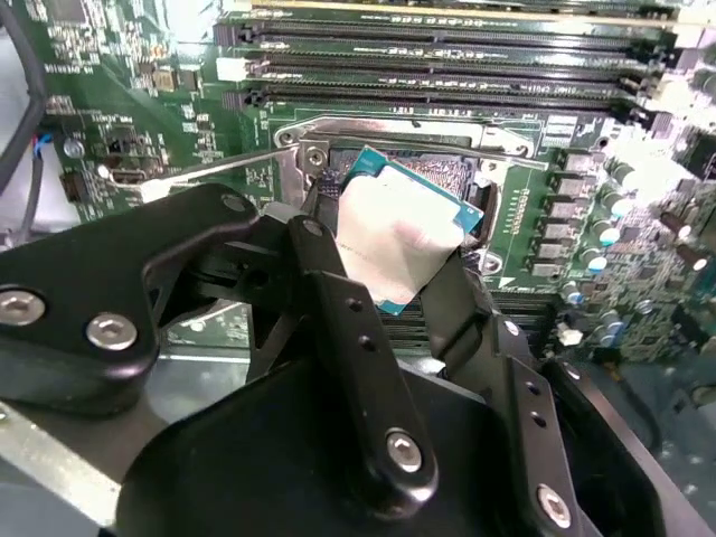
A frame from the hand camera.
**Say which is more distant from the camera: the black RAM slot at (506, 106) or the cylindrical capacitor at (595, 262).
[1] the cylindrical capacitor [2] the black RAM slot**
1

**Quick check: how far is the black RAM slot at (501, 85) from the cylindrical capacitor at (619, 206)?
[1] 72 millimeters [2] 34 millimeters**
1

